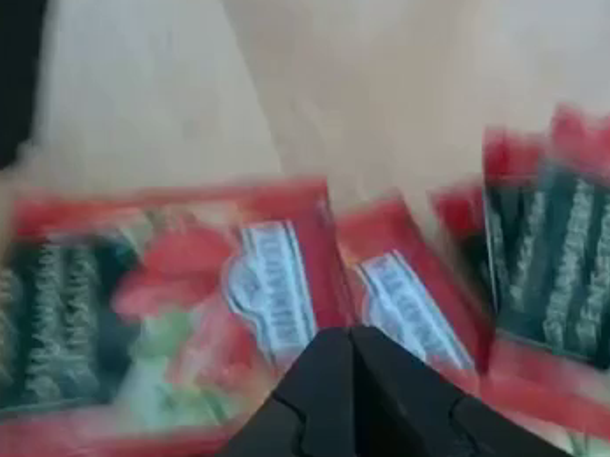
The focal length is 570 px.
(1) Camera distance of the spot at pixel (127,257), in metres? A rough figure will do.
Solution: The camera is 0.14 metres from the spot at pixel (127,257).
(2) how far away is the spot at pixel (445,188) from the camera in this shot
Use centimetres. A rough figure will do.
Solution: 16 centimetres from the camera.
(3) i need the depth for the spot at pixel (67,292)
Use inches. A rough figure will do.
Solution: Somewhere near 5 inches.
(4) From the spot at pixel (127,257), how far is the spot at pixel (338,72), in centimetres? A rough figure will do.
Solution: It's about 9 centimetres.
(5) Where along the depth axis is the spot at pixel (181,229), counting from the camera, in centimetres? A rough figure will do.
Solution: Roughly 14 centimetres.
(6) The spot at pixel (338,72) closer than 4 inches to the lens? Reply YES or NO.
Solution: NO
